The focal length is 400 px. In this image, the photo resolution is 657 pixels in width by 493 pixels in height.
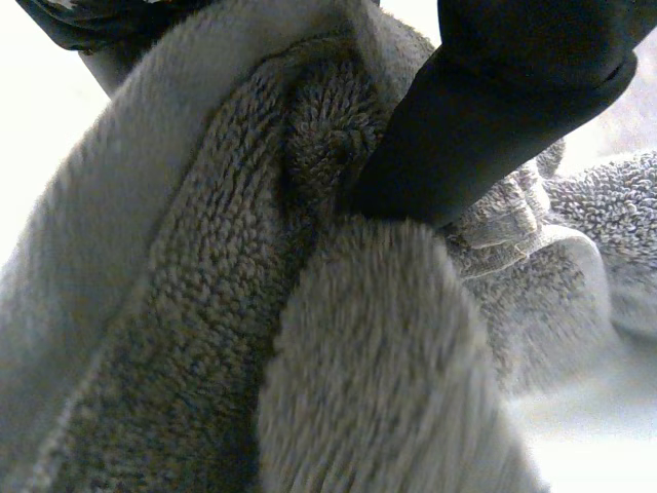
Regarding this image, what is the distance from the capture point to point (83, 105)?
584 millimetres

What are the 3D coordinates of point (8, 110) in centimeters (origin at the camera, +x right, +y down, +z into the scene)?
(-44.9, -19.5, 55.9)

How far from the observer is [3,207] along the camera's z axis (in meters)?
0.576

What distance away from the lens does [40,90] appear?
1.858ft

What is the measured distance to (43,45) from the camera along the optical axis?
559 millimetres

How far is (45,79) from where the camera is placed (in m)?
0.566

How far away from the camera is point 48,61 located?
56.4 cm

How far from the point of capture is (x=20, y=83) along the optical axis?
55.8 cm

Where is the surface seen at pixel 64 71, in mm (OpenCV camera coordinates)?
(-380, -256, 571)

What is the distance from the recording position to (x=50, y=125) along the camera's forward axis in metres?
0.576

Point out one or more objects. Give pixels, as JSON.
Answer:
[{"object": "towel", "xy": [204, 308]}]
